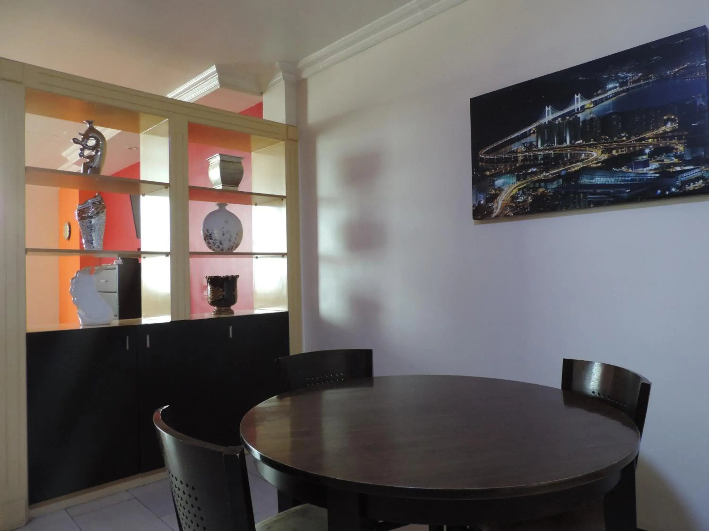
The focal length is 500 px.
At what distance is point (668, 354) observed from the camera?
1993 mm

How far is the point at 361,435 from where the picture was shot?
1.19m

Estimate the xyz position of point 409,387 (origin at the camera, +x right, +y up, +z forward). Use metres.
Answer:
(0.18, -0.41, 1.68)

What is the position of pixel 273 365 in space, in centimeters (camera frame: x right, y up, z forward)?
(-54, -66, 335)

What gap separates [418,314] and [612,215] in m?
1.16

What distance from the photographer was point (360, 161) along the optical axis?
3254mm

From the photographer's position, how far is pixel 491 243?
2.57 metres

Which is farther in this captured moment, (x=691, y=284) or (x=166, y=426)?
(x=691, y=284)

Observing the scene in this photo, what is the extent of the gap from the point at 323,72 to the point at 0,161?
6.67 feet

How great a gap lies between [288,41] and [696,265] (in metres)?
2.61

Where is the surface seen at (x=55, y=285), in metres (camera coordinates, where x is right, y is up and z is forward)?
(-4.34, -0.29, 7.33)

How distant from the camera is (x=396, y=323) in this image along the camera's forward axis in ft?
9.92

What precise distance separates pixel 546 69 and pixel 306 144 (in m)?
1.81

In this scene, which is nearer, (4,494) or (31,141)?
(4,494)

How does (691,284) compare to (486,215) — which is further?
(486,215)

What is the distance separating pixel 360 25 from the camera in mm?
3084

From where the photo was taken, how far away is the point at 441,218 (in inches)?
110

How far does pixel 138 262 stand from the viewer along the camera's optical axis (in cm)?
416

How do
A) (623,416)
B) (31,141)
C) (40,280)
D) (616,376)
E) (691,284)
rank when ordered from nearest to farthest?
(623,416), (616,376), (691,284), (31,141), (40,280)

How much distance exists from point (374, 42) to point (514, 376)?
2.15m

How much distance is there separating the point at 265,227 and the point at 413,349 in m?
1.50

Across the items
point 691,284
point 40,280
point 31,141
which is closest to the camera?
point 691,284

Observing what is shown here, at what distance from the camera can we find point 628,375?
59.3 inches
